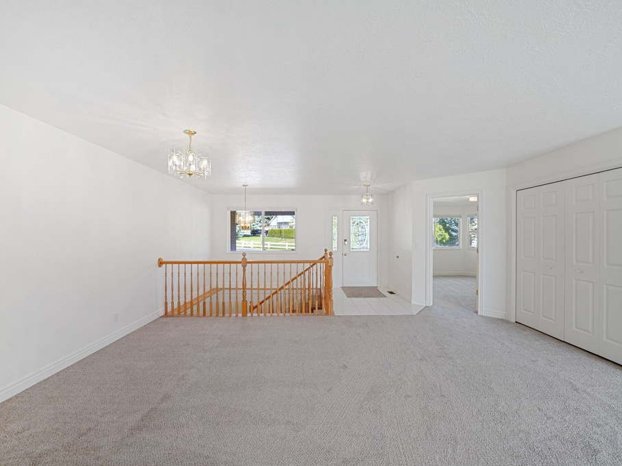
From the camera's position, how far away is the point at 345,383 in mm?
2527

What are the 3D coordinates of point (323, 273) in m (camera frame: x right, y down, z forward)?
(0.28, 0.91, 6.02)

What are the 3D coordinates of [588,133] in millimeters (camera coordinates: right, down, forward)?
(2944, -1057, 2824)

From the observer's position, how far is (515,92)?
2.00m

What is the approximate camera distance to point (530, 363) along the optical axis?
2.85m

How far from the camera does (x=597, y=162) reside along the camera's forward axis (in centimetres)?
292

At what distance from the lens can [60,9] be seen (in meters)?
1.30

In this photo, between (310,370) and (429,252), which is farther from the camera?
(429,252)

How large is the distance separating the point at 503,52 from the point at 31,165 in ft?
12.7

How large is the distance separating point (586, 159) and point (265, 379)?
424 centimetres

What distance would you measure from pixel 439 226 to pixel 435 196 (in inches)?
199

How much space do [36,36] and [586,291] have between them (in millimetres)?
5196

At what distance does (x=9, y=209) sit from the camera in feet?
7.88

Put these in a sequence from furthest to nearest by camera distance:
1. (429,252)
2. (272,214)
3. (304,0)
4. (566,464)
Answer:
1. (272,214)
2. (429,252)
3. (566,464)
4. (304,0)

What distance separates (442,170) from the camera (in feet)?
14.6

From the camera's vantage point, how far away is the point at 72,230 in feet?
9.84

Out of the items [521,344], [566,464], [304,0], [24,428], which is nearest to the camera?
[304,0]

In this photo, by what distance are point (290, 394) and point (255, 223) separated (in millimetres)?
5508

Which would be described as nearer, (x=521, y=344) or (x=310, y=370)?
(x=310, y=370)

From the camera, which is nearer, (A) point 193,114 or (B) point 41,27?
(B) point 41,27

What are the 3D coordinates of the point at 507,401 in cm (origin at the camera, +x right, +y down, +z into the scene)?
(163, 139, 221)

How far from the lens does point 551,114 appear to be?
237cm

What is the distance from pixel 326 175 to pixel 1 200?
3.88 metres
